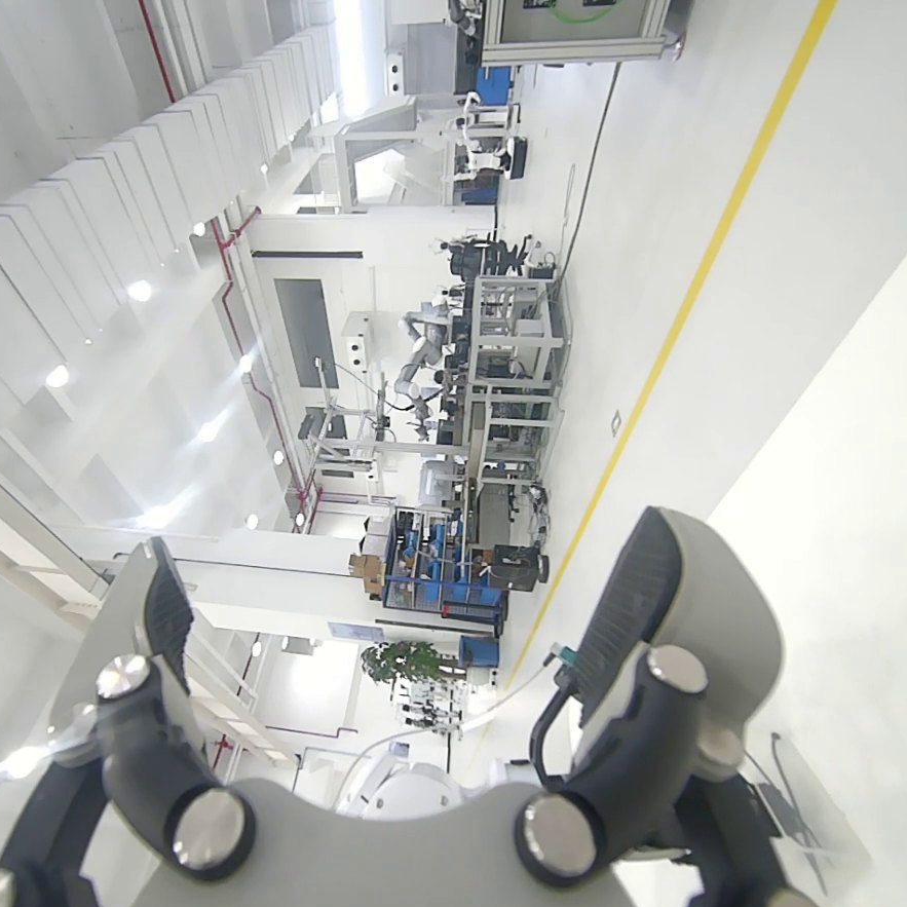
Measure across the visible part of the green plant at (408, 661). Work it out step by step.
Actual size ≈ 111.2 cm
Edges: (362, 665), (444, 658)
Size in the image = √((444 − 362)² + (665 − 658)²) = 82 px
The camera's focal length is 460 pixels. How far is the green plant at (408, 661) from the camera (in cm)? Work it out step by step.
Distance from the camera = focal length × actual size / size in the image = 460 × 111.2 / 82 = 623.8 cm
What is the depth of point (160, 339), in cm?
565.5
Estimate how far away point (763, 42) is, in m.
1.58
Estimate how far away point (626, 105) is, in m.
3.01
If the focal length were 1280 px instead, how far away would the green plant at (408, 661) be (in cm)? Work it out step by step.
Distance from the camera = focal length × actual size / size in the image = 1280 × 111.2 / 82 = 1735.8 cm
